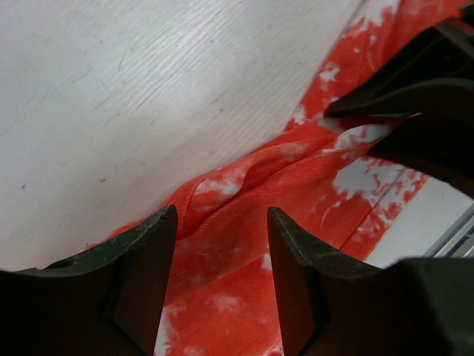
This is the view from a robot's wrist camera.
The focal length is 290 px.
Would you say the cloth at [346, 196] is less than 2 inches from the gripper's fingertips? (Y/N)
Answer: N.
